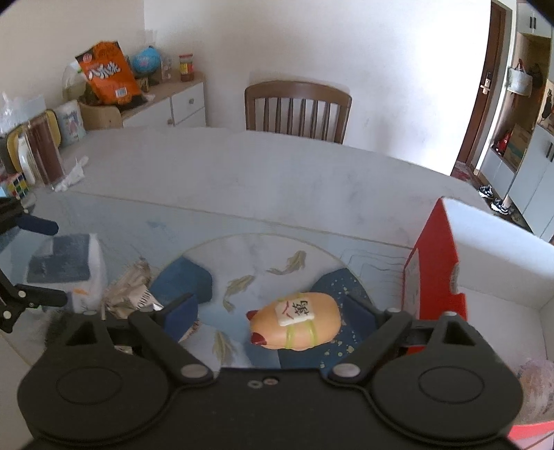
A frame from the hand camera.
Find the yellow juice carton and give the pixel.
I don't see the yellow juice carton anywhere in the frame.
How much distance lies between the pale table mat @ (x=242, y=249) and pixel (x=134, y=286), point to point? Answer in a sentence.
The segment joining the pale table mat @ (x=242, y=249) and pixel (x=134, y=286) has a length of 0.137 m.
